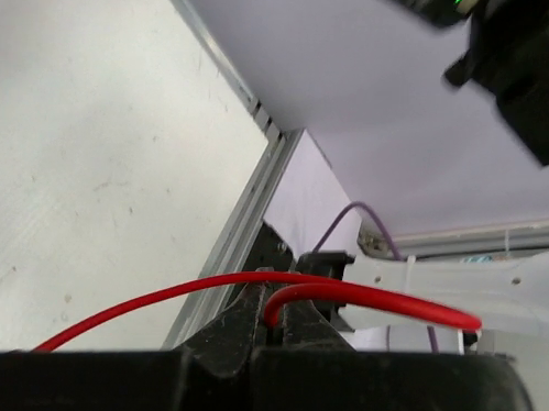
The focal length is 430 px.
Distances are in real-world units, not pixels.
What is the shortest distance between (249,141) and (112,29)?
8.21 inches

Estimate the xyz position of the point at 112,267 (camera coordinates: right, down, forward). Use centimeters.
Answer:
(-14.6, 5.7, 39.6)

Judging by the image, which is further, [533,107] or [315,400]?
[533,107]

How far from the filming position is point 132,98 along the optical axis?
44.3 centimetres

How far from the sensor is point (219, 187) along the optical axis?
52.2cm

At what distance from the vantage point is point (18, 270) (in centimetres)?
33.3

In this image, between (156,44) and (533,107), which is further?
(156,44)

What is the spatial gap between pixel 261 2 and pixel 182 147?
0.708 ft

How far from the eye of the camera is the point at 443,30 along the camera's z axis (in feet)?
0.545

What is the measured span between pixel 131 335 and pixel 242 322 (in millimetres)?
341

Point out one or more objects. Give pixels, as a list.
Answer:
- thin red cable [392, 302]

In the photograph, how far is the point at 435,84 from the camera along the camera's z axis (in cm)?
55.3

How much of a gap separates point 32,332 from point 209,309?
189 mm

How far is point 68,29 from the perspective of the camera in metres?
0.399

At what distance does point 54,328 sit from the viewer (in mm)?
346

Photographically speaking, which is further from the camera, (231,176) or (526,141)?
(231,176)

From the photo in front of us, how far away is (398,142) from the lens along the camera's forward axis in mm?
646

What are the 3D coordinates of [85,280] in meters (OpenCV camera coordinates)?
(-0.162, 0.065, 0.373)
